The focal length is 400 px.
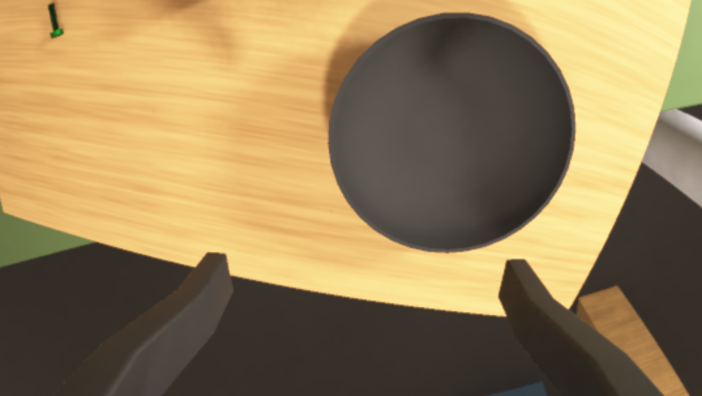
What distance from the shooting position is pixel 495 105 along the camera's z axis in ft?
0.781

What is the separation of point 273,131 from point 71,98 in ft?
0.571

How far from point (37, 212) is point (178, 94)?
0.215 meters

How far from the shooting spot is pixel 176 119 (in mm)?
259

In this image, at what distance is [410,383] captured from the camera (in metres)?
1.439

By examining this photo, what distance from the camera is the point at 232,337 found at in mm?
1372

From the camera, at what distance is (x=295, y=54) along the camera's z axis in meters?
0.236

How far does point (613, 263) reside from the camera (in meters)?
1.140

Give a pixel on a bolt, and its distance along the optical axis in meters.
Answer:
[54, 21], 0.219 meters

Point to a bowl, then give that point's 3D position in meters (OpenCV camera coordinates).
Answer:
[452,132], at (0.065, -0.042, 0.249)

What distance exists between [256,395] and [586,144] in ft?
5.482

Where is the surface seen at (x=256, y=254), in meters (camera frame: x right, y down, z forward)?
(-0.075, 0.044, 0.306)

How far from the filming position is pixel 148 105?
10.04 inches

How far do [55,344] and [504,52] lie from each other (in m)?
2.271

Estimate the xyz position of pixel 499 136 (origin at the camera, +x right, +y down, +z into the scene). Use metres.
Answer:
(0.098, -0.041, 0.247)

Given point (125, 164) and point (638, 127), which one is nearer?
point (638, 127)

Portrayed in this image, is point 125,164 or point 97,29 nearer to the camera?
point 97,29

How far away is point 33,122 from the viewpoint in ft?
0.867
